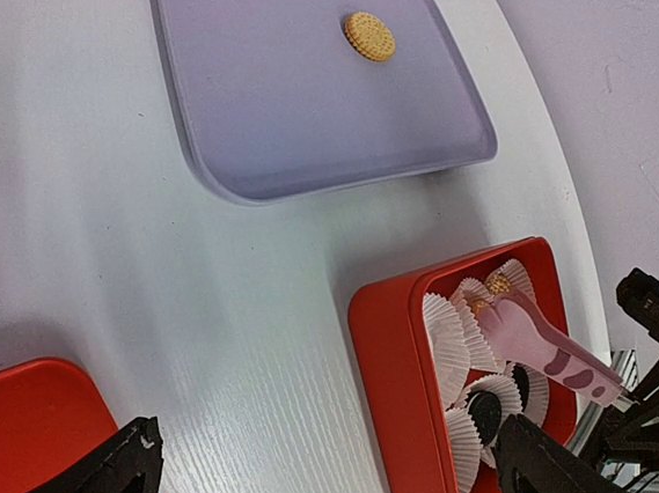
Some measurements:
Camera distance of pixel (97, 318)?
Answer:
Around 0.160 metres.
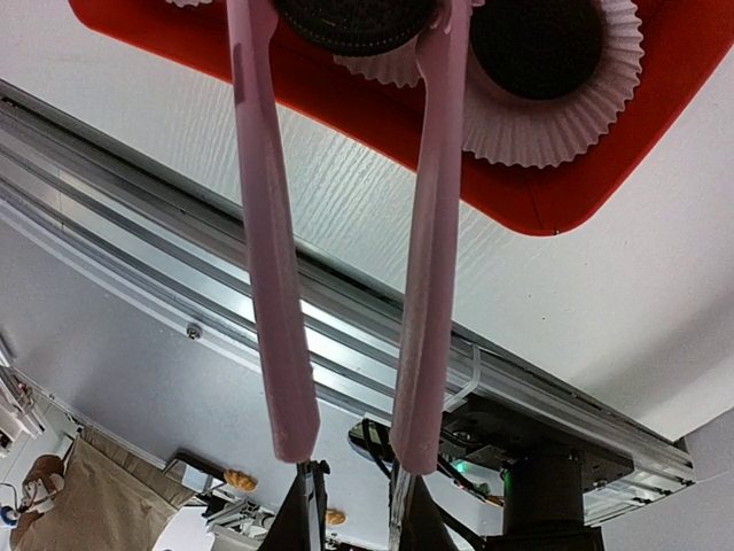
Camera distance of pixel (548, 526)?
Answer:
Around 0.211 metres.
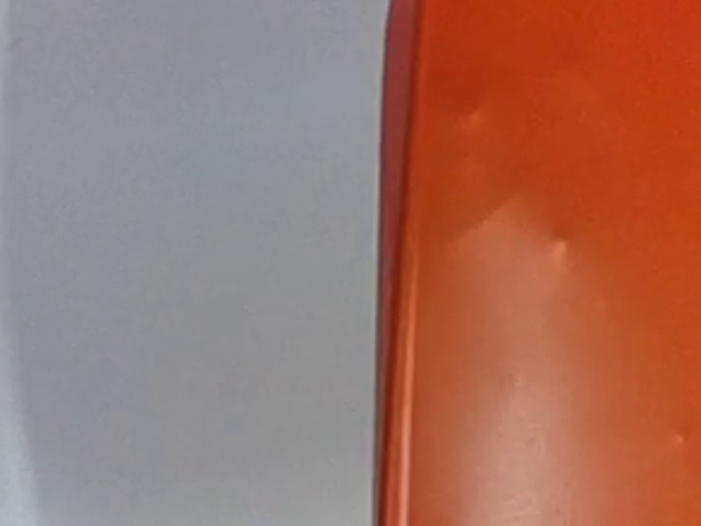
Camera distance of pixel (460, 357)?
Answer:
Around 0.096 metres.
